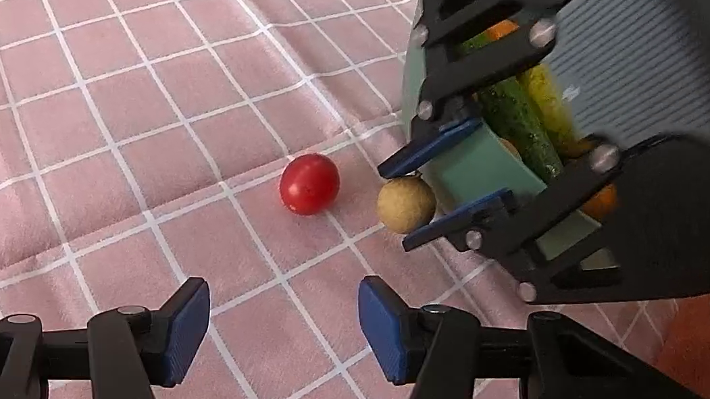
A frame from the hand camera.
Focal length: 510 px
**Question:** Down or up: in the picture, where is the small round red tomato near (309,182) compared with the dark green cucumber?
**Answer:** down

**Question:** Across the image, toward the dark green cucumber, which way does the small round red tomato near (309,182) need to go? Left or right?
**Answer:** right

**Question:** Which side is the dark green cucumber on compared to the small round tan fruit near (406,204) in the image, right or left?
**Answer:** right

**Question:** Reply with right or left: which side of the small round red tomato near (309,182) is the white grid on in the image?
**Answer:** left

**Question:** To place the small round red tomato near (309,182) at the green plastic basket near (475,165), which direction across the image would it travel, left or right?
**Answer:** right

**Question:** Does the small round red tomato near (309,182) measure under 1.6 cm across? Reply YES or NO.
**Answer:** NO

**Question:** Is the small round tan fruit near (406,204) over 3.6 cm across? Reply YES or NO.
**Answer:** NO

